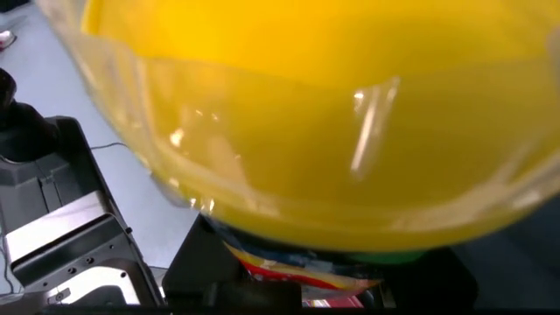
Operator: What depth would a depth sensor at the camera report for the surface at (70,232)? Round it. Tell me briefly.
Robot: About 43cm.
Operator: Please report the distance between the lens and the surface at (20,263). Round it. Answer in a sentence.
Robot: It's 41cm away.
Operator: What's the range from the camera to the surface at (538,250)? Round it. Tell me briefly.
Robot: 23cm from the camera.
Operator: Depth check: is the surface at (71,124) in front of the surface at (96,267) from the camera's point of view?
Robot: no
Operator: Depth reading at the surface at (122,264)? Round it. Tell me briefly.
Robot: Looks like 42cm.
